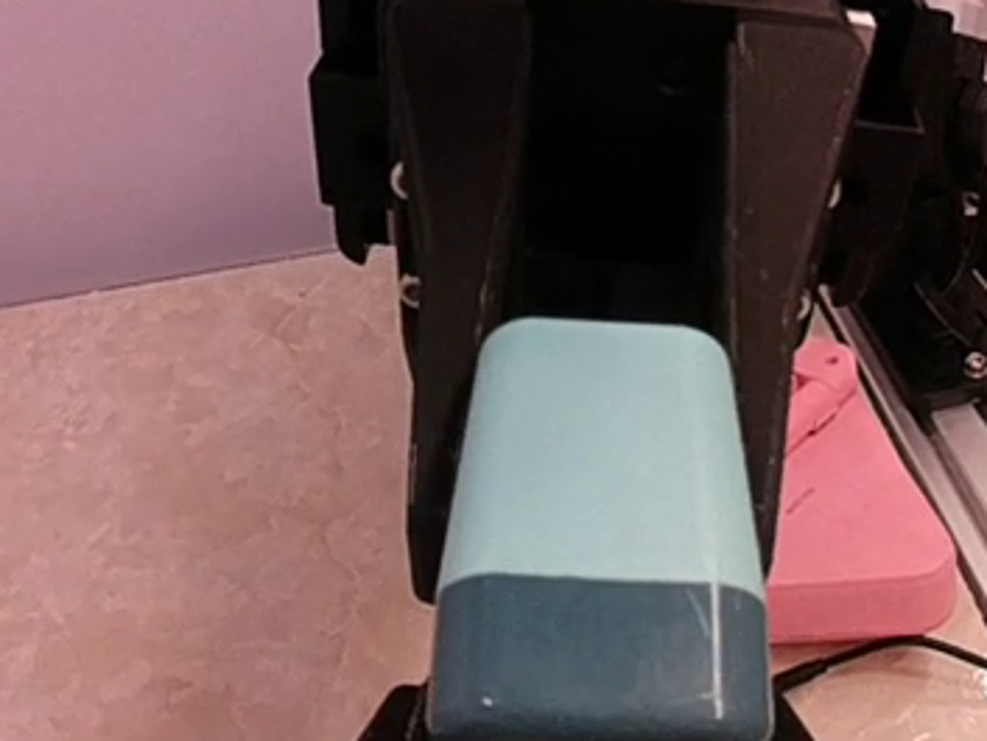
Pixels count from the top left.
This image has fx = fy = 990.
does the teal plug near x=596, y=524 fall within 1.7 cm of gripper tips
No.
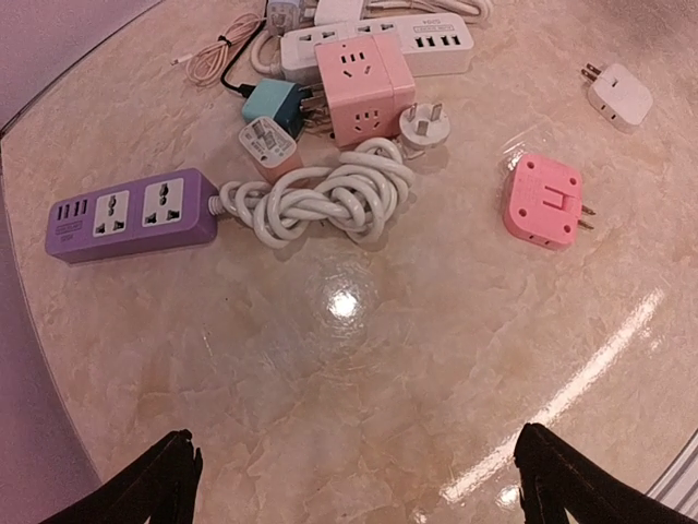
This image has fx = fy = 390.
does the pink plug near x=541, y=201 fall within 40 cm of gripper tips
Yes.
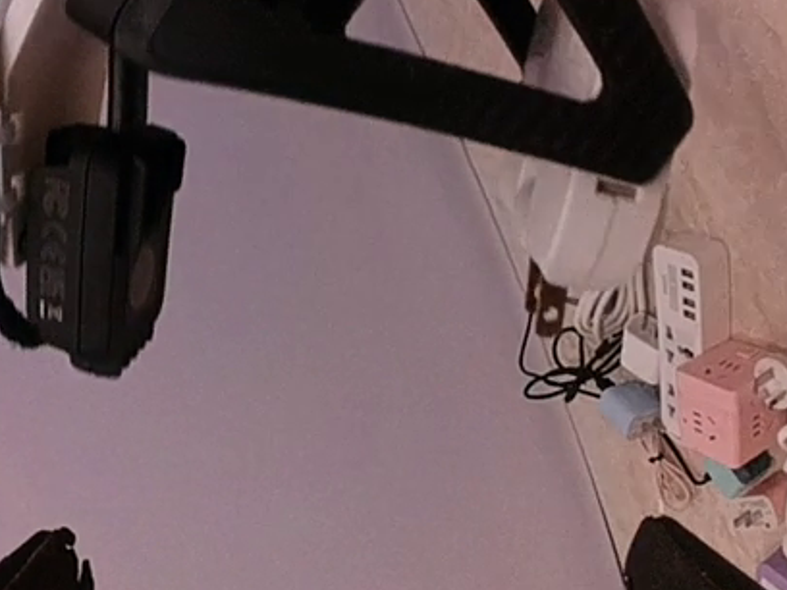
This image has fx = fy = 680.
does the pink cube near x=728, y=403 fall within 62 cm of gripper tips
Yes.
